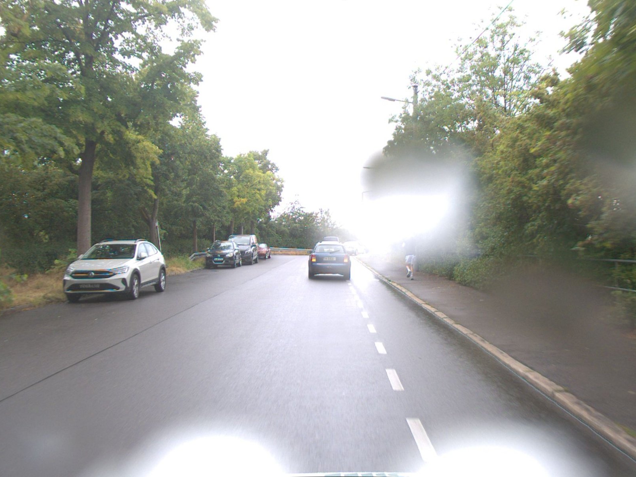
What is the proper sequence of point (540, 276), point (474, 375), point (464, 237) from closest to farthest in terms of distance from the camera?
point (474, 375) < point (540, 276) < point (464, 237)

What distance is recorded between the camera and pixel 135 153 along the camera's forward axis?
23.4 meters

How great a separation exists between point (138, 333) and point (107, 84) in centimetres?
1231

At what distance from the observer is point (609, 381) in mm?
6526

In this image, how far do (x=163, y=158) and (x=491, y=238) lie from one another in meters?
16.4

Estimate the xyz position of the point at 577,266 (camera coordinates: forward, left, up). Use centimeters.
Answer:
(1213, -497, -50)

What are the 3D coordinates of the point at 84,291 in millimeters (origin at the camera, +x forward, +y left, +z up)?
(16180, 5787, -1263)

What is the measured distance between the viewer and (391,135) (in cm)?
3489

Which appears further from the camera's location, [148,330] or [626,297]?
[148,330]

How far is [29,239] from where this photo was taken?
2617 centimetres

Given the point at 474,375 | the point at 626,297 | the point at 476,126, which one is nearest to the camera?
the point at 474,375

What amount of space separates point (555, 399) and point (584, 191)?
208 cm

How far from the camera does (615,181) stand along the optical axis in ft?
21.4

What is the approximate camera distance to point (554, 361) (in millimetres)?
7662

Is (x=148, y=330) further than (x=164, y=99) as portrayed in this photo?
No

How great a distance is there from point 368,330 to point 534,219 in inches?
199

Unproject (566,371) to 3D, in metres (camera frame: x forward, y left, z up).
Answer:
(7.07, -2.77, -1.42)

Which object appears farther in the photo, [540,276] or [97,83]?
[97,83]

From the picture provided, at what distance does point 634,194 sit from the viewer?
5.99 meters

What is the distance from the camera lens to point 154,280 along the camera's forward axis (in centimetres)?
1854

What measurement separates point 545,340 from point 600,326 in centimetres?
177

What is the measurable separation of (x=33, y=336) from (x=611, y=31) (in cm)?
947

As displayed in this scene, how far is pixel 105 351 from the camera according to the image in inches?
341
